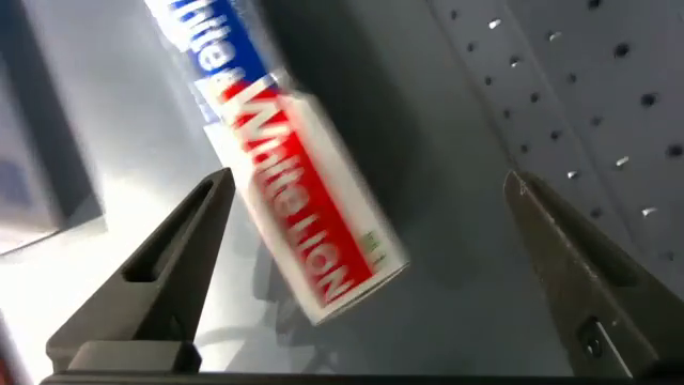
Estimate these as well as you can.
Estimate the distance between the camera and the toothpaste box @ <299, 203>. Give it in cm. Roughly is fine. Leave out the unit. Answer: 14
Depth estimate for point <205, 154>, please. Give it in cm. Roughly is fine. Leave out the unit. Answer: 19
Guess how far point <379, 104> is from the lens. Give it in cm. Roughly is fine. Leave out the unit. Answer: 23
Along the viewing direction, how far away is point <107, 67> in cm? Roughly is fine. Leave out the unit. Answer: 19
